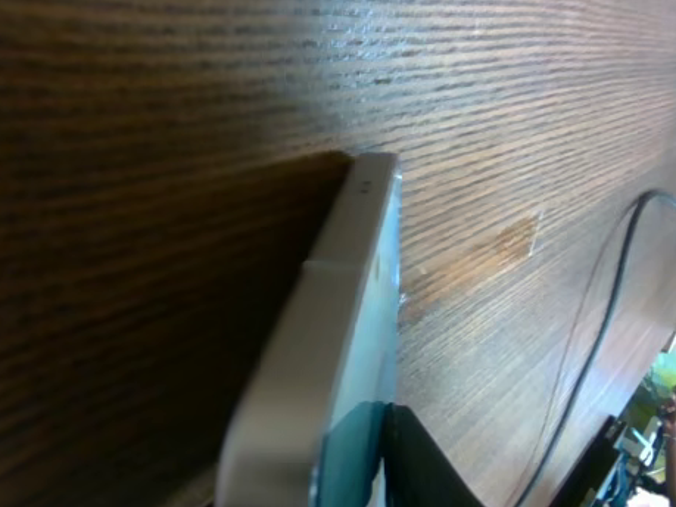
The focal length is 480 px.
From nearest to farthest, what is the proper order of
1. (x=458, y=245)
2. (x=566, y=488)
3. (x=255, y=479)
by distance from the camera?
(x=255, y=479) < (x=458, y=245) < (x=566, y=488)

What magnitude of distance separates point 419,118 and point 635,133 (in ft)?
0.55

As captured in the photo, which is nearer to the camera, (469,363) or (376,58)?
(376,58)

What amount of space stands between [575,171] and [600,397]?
1.118ft

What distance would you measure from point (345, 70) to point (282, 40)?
0.01 metres

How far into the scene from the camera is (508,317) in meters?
0.18

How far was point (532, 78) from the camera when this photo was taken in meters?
0.13

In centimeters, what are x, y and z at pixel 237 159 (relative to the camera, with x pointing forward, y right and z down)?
(7.1, -1.5, -1.4)

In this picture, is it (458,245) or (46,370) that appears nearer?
(46,370)

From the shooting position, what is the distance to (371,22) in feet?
0.27

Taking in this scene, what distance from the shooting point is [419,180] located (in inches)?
4.15

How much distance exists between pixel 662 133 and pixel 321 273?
263mm

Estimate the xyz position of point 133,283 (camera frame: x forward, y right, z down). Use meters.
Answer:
(0.066, -0.028, 0.004)

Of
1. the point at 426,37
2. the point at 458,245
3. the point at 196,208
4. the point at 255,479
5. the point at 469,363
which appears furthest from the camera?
the point at 469,363

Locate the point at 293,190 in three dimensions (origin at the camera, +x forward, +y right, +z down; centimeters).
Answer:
(8.1, -0.7, -1.1)

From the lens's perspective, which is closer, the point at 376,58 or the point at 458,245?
the point at 376,58

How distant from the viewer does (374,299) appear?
7.3 centimetres

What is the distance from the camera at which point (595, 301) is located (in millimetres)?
273

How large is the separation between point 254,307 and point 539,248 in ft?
0.42

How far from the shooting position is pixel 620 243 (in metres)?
0.27

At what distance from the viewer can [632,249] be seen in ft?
0.98

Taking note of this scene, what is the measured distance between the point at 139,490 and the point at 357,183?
0.206 ft

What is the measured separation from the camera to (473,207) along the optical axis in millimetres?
127
